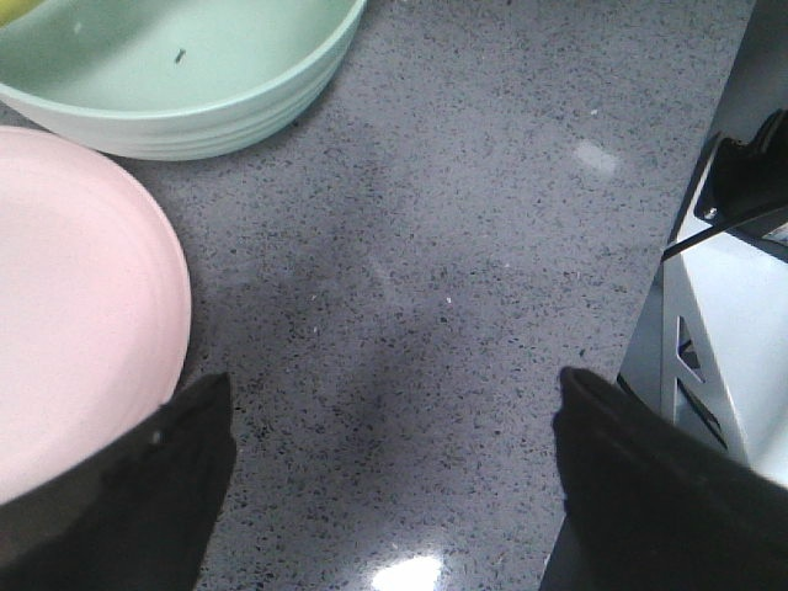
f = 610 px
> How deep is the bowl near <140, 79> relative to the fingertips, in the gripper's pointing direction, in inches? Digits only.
9.4
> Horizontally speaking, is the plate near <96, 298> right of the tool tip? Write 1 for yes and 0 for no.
0
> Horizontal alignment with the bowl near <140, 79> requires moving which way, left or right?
left
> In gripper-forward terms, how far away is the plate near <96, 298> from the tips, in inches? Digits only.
6.7
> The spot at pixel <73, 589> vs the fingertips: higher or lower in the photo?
lower
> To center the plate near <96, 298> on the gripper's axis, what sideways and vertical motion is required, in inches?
left 5.4 / down 1.6
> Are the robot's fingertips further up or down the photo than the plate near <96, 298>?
down
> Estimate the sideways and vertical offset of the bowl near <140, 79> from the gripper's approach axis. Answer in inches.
left 5.1 / up 2.1
